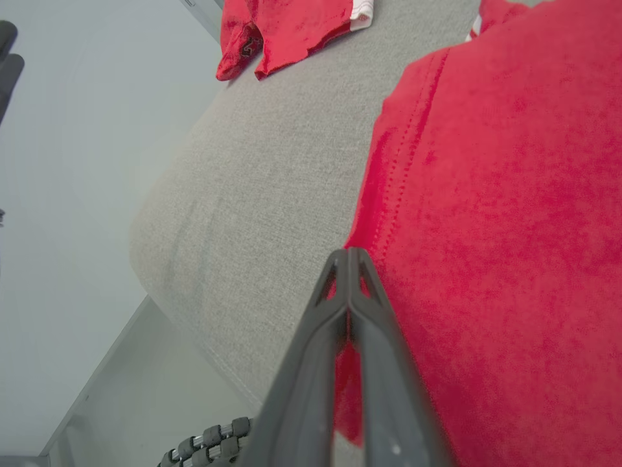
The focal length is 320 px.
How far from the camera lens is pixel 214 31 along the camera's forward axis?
82.2cm

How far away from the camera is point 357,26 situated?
0.914ft

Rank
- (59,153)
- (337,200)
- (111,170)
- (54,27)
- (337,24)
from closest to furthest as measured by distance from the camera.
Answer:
(337,200)
(337,24)
(54,27)
(59,153)
(111,170)

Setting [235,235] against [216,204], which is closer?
[235,235]

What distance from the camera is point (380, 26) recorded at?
275 millimetres

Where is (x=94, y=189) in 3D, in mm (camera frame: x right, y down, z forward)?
(-561, -115, 866)

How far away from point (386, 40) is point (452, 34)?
2.55 inches

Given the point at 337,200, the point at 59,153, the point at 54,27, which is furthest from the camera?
the point at 59,153

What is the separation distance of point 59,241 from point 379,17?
839 millimetres

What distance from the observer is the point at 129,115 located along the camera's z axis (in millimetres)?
831

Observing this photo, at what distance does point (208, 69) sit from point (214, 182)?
2.352 feet

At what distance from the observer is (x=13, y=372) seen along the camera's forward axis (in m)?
0.760

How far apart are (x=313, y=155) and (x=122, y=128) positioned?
31.37 inches

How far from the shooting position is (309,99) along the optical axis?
0.278m

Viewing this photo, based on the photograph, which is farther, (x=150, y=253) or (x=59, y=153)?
(x=59, y=153)

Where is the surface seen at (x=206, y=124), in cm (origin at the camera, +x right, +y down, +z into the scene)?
(-13.8, -14.4, 43.5)

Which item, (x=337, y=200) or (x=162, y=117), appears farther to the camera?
(x=162, y=117)

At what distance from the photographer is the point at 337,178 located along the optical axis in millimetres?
201

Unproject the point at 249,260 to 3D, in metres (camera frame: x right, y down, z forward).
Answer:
(-0.041, 0.018, 0.221)

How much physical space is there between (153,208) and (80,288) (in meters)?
0.586

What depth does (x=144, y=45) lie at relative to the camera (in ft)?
2.591

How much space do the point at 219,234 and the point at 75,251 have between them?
71.3 centimetres

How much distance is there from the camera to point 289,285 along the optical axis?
0.184 m
